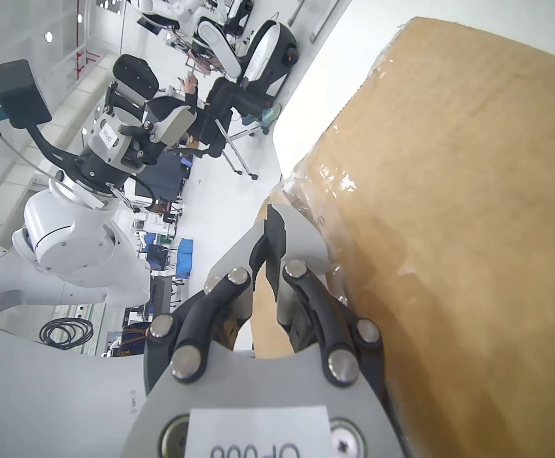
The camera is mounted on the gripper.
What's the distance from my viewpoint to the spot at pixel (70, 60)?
Approximately 469 cm.
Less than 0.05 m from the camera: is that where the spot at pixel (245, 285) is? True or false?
false
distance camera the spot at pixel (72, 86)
Estimated at 497 cm.
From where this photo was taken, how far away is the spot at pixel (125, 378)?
I'd say 38 cm.
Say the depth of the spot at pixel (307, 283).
About 8 cm from the camera.
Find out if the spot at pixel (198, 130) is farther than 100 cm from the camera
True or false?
true
